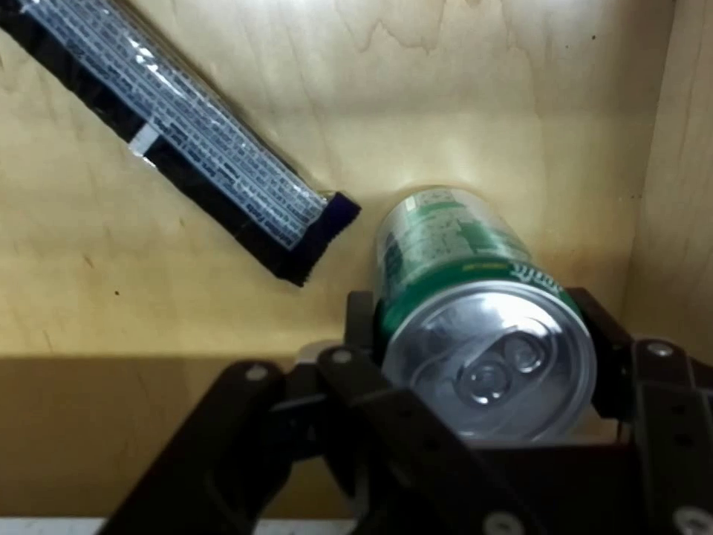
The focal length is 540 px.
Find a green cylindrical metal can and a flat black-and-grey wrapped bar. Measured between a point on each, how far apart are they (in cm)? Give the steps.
Green cylindrical metal can: at (478, 319), depth ≈ 13.2 cm
Flat black-and-grey wrapped bar: at (178, 125), depth ≈ 19.3 cm
Gap in the image plane ≈ 11.3 cm
Depth gap = 19.3 - 13.2 = 6.1 cm
Distance = sqrt(gap in the image plane^2 + depth gap^2) = sqrt(11.3^2 + 6.1^2) = 12.8 cm
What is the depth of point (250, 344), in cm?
25.3
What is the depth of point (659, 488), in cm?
7.6
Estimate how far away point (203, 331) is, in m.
0.25
